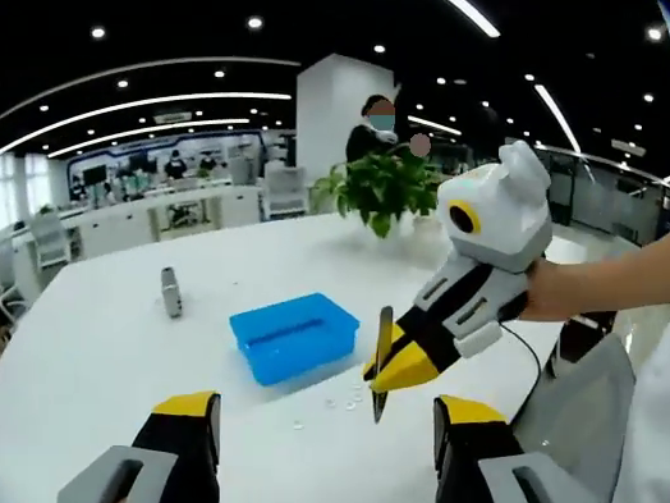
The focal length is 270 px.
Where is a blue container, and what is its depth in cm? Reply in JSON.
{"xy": [296, 335], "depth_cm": 43.7}
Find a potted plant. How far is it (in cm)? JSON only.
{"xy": [384, 186], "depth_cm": 68.1}
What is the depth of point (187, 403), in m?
0.09
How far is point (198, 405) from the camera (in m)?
0.09
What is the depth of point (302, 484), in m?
0.20
